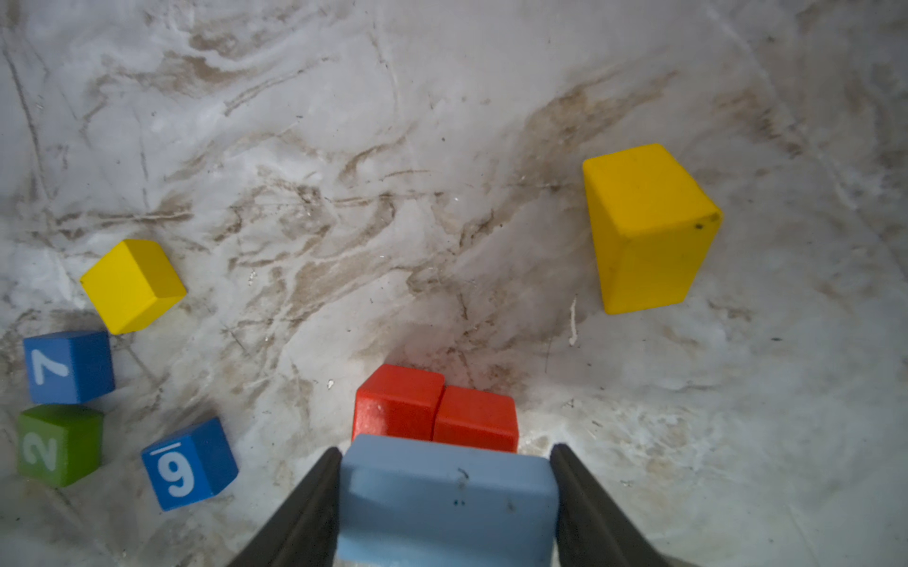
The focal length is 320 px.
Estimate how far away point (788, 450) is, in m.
0.123
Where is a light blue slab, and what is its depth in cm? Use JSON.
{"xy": [436, 504], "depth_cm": 8.6}
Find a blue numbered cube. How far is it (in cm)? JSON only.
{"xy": [190, 465], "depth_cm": 14.4}
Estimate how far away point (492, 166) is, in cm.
13.0
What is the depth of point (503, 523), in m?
0.085
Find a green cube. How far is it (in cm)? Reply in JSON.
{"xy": [71, 435], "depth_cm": 15.6}
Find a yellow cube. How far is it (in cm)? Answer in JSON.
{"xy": [654, 215], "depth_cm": 9.9}
